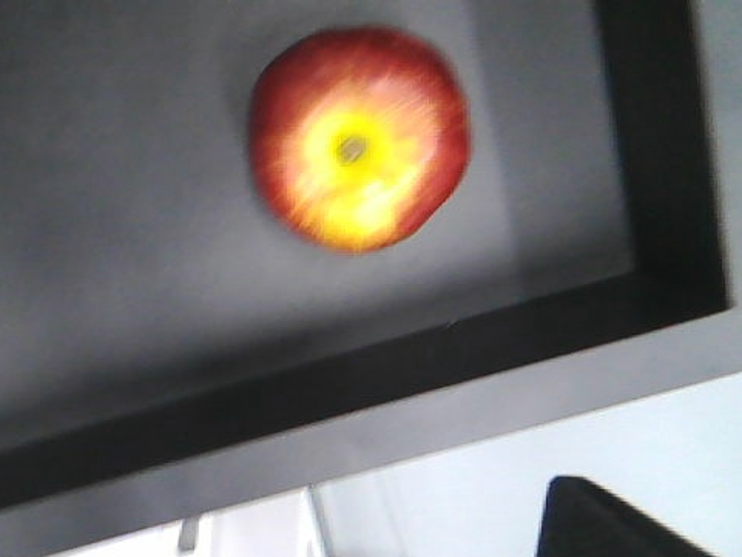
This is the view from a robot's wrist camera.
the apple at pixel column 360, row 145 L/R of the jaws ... right
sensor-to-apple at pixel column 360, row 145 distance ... 23.7cm
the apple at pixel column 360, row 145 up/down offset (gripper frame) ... up 4.4cm
